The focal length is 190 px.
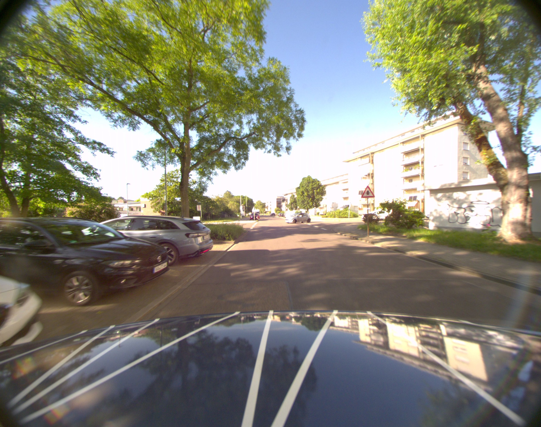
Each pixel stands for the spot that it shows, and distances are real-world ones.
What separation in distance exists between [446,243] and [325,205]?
222 feet

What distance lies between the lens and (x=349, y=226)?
64.9 feet

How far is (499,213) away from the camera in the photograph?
875 cm

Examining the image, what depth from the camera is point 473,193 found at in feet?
31.4

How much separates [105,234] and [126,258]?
1543 mm

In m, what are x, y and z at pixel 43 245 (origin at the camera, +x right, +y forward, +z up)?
(-4.03, 3.37, -0.53)

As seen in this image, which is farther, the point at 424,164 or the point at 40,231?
the point at 424,164

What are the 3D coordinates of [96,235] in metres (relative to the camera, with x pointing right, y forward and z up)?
(-3.98, 4.32, -0.45)

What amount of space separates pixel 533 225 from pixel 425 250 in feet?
15.7

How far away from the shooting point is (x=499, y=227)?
343 inches

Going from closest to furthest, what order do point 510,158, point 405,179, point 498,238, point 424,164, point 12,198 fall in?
point 510,158 → point 498,238 → point 12,198 → point 424,164 → point 405,179

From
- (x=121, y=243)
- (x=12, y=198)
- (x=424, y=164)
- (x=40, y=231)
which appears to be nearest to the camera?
(x=40, y=231)

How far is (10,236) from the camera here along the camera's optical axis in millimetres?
3604

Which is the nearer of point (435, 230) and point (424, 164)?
point (435, 230)

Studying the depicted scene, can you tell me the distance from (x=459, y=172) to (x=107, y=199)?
172 feet

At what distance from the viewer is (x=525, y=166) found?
21.6 feet

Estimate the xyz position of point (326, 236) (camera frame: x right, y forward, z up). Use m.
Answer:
(3.69, 12.77, -1.43)

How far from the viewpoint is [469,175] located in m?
36.4

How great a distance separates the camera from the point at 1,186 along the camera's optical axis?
11.8m

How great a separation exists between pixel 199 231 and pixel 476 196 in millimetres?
13114

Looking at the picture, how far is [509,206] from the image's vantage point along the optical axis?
698cm

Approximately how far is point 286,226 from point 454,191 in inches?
574

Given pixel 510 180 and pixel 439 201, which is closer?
pixel 510 180
